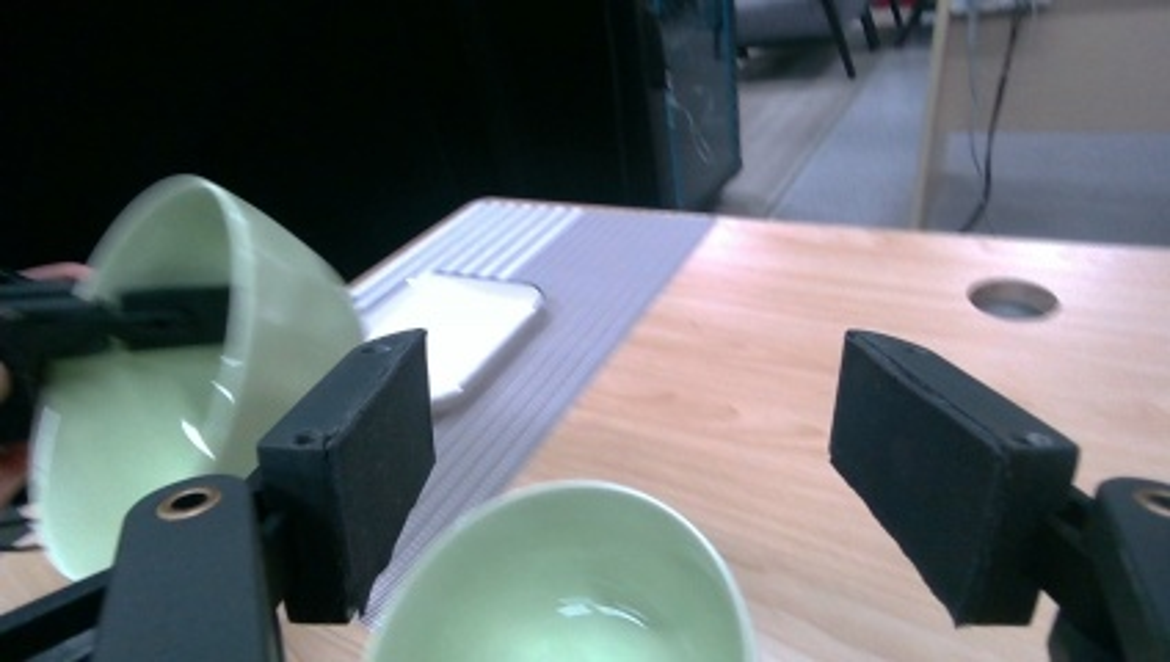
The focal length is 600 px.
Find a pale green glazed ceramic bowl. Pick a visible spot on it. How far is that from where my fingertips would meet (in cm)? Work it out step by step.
Where the fingertips would meet: pixel (631, 365), depth ≈ 11.2 cm
Pale green glazed ceramic bowl: pixel (575, 575), depth ≈ 24.2 cm
Ahead = object depth - fingertip depth = 24.2 - 11.2 = 13.0 cm
Right of the fingertips ≈ -1.2 cm
Down from the fingertips ≈ 9.2 cm
Straight-line distance = √(ahead² + right² + down²) = √(13.0² + (-1.2)² + 9.2²) = 16.0 cm
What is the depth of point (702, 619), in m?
0.219
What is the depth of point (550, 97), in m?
1.471
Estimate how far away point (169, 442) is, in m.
0.226
